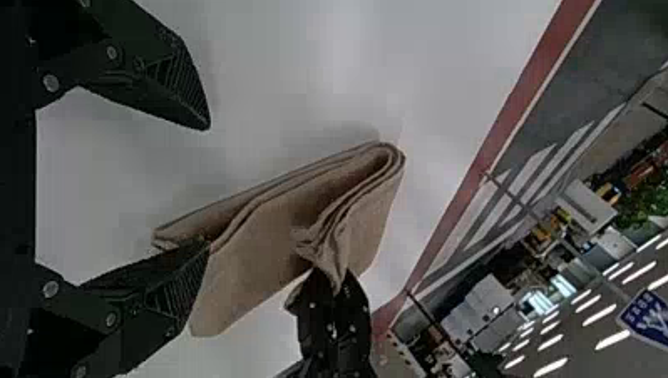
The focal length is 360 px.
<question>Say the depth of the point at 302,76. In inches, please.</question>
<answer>~10.1 in</answer>
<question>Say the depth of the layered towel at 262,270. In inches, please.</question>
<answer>~14.3 in</answer>
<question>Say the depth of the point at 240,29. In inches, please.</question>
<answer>~8.1 in</answer>
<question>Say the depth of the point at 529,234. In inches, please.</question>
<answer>~332.3 in</answer>
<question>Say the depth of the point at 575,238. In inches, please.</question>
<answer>~314.5 in</answer>
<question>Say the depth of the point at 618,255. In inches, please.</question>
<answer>~342.8 in</answer>
